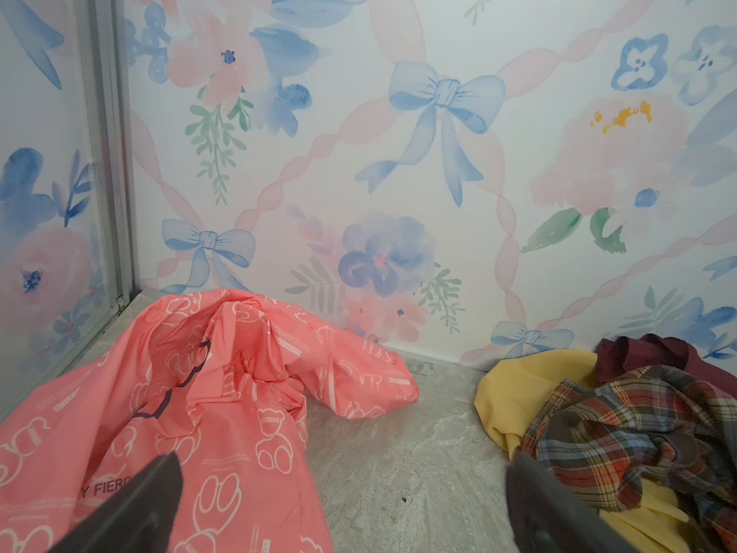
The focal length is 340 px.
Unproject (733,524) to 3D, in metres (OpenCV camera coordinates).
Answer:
(0.435, 0.277, 0.440)

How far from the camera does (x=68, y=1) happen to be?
328 mm

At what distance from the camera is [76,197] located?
39.9cm

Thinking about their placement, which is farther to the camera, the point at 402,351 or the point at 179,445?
the point at 402,351

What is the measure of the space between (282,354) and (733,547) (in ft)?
1.90

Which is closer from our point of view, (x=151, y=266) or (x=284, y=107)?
(x=284, y=107)

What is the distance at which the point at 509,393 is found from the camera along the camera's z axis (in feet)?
1.75

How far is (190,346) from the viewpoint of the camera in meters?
0.35

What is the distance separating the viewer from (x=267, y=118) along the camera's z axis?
433 millimetres

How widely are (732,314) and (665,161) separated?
31.3cm

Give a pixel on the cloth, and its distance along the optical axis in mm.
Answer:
[206, 413], 302 mm

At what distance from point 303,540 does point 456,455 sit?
0.885 ft

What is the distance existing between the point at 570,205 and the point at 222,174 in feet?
1.64

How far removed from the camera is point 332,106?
1.414ft

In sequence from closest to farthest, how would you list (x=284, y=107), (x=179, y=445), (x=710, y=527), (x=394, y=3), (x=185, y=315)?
(x=179, y=445)
(x=185, y=315)
(x=394, y=3)
(x=284, y=107)
(x=710, y=527)

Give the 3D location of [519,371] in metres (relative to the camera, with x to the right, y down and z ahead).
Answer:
(0.251, 0.151, 0.592)

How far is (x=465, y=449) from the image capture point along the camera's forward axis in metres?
0.48

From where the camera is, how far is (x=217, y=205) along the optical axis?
1.587 feet
